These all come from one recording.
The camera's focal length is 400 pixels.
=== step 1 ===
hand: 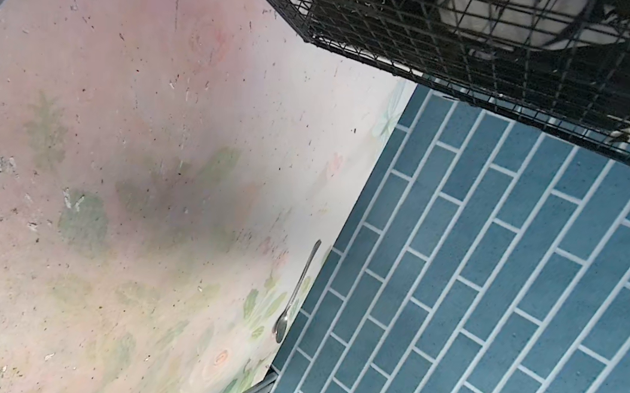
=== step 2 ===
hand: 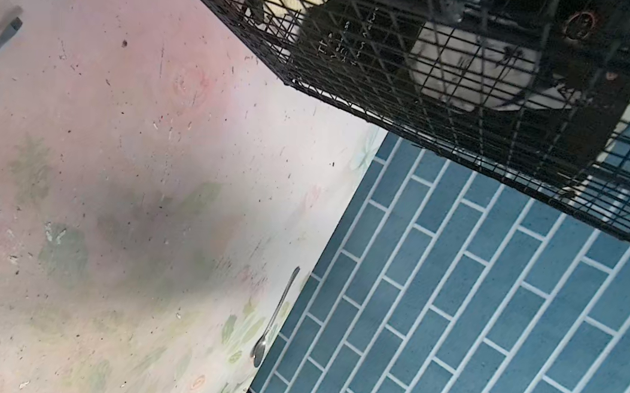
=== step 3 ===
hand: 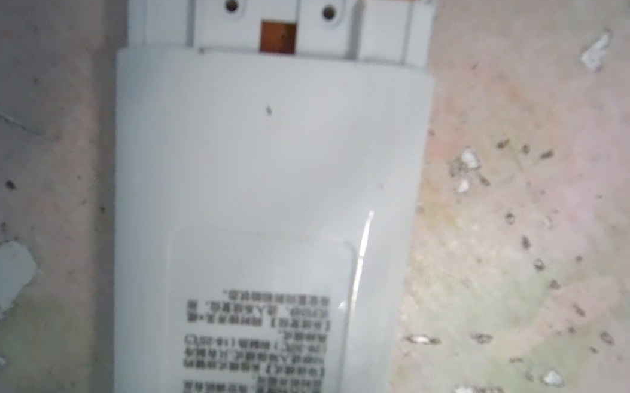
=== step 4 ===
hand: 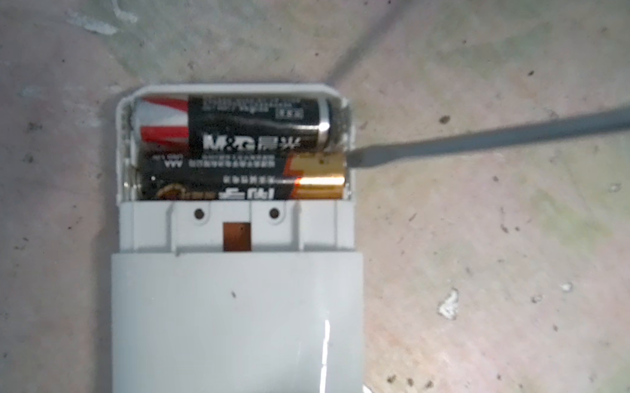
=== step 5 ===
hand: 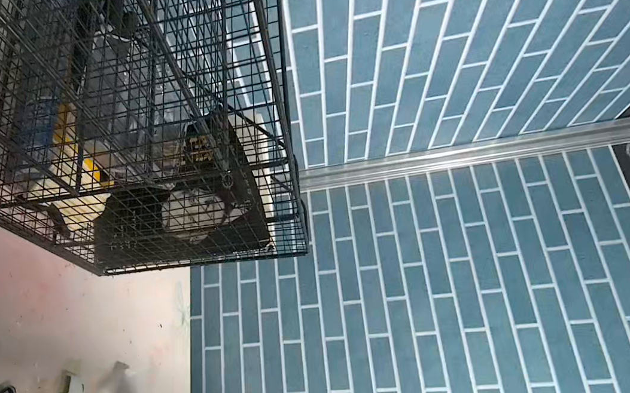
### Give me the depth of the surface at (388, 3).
562 mm

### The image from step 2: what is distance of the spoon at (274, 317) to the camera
604 mm

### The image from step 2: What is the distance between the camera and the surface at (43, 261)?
208 mm

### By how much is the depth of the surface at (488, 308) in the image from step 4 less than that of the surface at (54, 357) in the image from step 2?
133 mm

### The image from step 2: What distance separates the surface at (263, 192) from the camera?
407 mm

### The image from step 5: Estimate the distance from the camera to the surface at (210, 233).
424 mm

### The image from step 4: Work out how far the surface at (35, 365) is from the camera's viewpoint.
82 mm

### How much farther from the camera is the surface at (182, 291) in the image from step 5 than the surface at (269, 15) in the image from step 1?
414 mm

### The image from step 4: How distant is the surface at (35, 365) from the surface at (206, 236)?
52 mm

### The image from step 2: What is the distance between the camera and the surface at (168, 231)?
298 mm

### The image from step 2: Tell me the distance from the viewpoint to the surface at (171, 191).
283 mm

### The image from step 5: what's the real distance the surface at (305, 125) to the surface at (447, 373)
480 mm

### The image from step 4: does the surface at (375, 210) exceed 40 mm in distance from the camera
yes

